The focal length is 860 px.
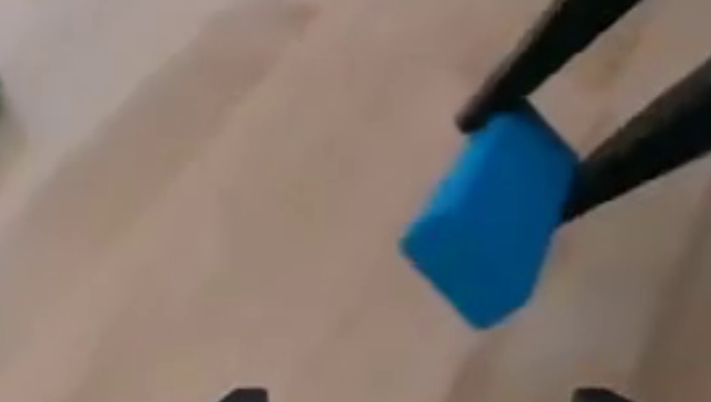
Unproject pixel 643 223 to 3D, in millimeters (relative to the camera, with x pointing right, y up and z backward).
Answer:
(103, -9, -311)

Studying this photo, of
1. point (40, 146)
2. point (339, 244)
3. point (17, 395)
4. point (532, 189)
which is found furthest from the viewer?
point (40, 146)

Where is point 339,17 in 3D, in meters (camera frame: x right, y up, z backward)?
(-0.008, 0.085, -0.413)

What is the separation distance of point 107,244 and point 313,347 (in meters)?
0.094

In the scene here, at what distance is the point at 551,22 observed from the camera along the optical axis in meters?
0.201

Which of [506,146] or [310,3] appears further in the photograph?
[310,3]

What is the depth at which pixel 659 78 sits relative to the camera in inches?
14.49

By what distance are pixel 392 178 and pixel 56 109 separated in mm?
155

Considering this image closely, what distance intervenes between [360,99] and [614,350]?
15.5 centimetres

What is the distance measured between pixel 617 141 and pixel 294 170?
157 millimetres

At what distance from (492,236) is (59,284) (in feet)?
0.620

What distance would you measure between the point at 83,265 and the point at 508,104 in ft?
0.589

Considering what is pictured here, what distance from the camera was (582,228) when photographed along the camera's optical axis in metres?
0.312

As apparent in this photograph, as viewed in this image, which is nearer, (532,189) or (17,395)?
(532,189)

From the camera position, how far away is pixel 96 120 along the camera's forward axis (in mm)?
372

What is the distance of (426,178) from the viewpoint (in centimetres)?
33.5

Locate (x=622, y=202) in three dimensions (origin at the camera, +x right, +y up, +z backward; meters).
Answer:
(0.098, -0.001, -0.319)

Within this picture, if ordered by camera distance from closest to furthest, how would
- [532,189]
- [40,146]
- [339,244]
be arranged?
1. [532,189]
2. [339,244]
3. [40,146]

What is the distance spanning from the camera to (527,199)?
0.192m

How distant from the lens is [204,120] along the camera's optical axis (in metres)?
0.367

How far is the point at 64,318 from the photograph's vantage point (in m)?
0.297

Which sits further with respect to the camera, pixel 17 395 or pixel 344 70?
pixel 344 70

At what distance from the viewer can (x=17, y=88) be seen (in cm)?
39.1
